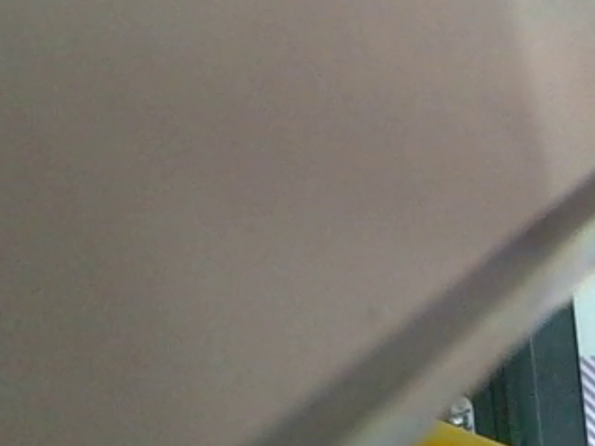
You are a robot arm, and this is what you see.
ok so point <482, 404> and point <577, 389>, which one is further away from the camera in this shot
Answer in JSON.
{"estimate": "point <577, 389>"}

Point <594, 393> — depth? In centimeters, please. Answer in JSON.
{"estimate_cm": 67.1}

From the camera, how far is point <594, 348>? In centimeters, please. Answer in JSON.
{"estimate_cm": 68.0}

